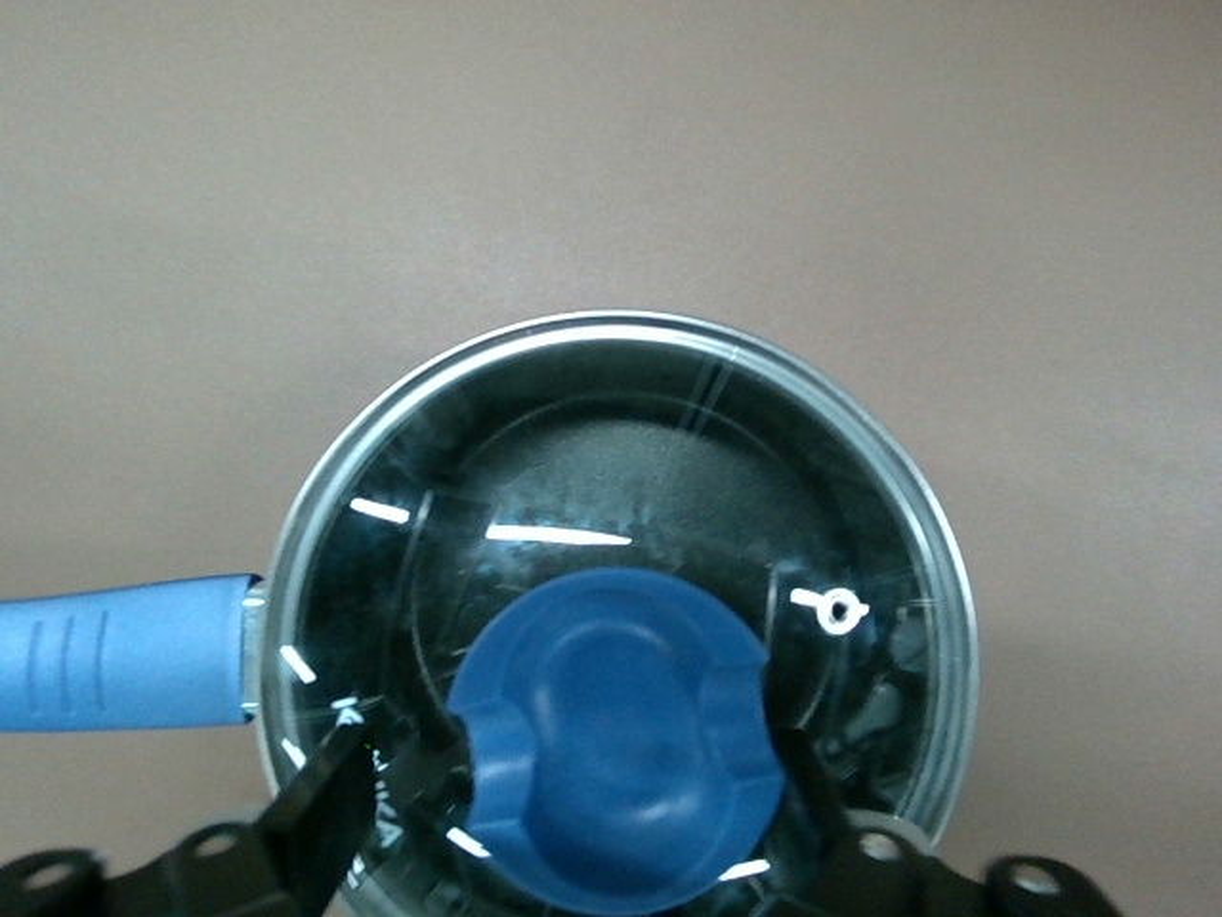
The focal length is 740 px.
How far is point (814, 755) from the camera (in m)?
0.135
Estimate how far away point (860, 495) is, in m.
0.196
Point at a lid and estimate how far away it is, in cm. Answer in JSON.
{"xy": [663, 447], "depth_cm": 22.8}
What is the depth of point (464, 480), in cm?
22.1
